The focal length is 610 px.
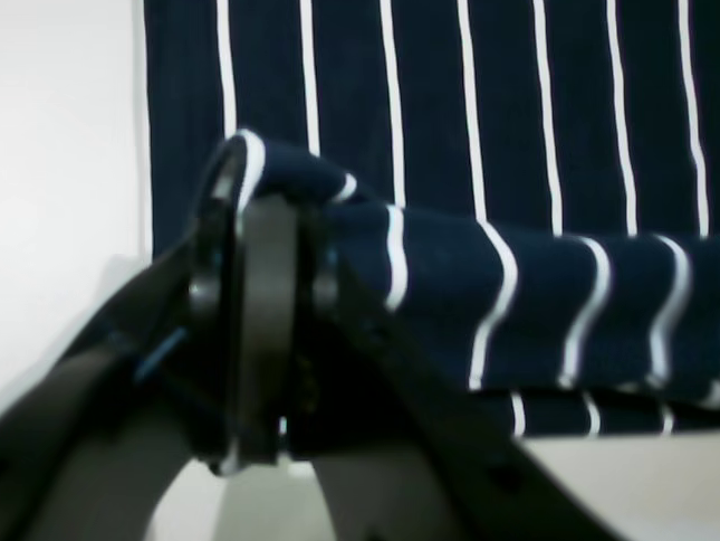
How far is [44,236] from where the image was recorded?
16.8 cm

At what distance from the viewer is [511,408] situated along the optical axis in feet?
0.622

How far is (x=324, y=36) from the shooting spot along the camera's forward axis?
0.194 m

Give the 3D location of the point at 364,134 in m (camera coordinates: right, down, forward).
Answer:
(0.000, -0.043, 0.195)

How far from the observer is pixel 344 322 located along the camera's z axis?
89 mm

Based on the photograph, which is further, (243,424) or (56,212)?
(56,212)

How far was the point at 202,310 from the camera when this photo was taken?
0.090m

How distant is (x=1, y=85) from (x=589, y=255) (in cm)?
18.0

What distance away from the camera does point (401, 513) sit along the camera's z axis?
73 millimetres

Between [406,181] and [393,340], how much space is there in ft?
0.387

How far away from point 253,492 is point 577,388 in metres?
0.103

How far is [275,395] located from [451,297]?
0.081 metres

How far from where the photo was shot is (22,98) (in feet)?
0.556

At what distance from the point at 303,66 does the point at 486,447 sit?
150 millimetres

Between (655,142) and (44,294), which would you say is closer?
(44,294)

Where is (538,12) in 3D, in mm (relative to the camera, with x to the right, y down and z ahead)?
(60, -89, 221)

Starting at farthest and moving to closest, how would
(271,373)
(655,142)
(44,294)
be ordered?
(655,142) → (44,294) → (271,373)

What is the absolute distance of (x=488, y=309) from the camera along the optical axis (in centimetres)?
17.5

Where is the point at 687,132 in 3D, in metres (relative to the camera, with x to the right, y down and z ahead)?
(0.113, -0.049, 0.233)

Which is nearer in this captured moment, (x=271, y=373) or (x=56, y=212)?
(x=271, y=373)

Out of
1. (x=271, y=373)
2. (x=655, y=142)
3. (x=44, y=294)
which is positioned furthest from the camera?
(x=655, y=142)

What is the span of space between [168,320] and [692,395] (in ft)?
0.606

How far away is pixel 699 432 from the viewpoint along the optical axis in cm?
22.7
